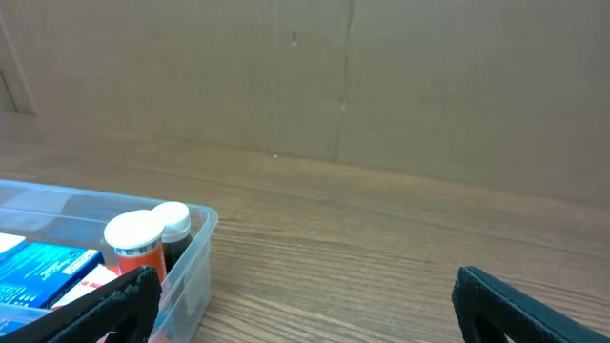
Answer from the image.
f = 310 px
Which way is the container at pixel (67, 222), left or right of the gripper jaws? left
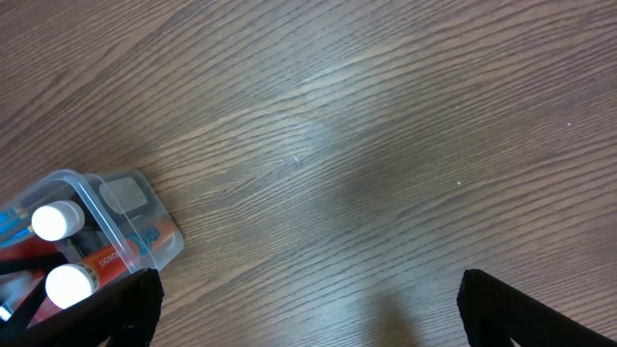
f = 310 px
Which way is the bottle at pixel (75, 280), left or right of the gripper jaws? left
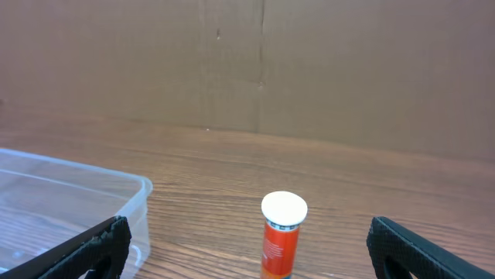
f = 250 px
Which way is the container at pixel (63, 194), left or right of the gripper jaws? left
